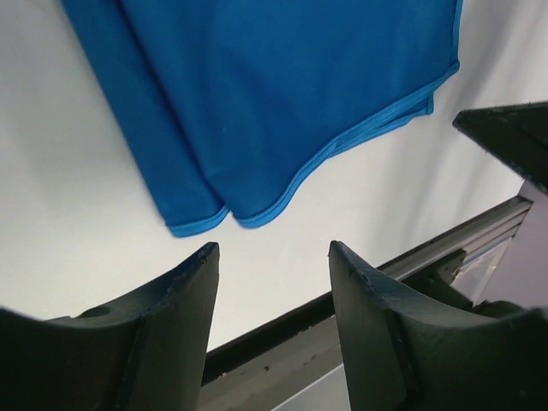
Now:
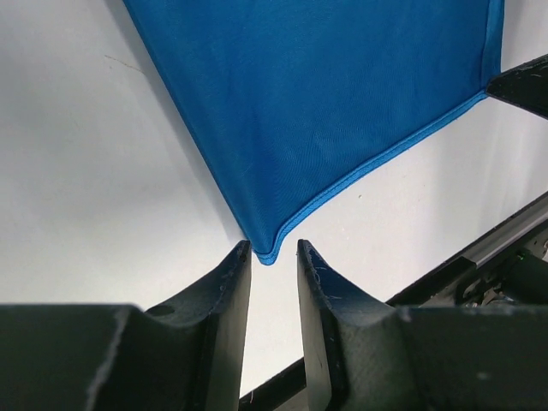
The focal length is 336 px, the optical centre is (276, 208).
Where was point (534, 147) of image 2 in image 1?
[458, 179]
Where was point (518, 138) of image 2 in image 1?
[445, 167]
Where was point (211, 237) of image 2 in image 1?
[118, 208]
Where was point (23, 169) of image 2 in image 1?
out of view
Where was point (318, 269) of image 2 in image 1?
on the gripper
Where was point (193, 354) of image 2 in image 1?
on the gripper
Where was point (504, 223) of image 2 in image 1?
[424, 245]
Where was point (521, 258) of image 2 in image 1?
[431, 281]
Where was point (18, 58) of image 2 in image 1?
out of view
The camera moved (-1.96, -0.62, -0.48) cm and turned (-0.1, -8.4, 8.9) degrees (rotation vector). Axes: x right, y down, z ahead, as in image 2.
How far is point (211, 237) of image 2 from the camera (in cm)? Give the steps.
In image 1: (118, 208)
Lens distortion: small
Without the rotation = (118, 208) rotated by (0.1, 8.4, -8.9) degrees = (176, 227)
Parallax in x = 176 - 211 = -35 px
Pixels from centre = 176 - 276 = -100 px
Depth = (focal length * move right - pixels from centre * move ahead) / parallax = (336 * (-1.96) - (-100) * (-0.48)) / (-35) = (-658.56 - 48) / (-35) = -706.56 / (-35) = 20.2 cm
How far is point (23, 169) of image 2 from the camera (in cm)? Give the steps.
In image 1: out of view, so can't triangulate
Estimated depth ~ 13.5 cm
